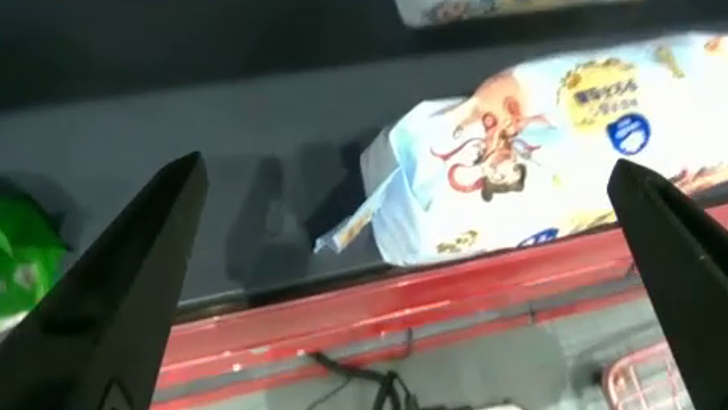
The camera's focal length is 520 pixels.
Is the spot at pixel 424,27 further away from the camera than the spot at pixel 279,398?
No.
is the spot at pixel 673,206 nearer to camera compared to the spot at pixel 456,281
Yes.
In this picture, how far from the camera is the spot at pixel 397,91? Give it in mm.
Approximately 341 millimetres.
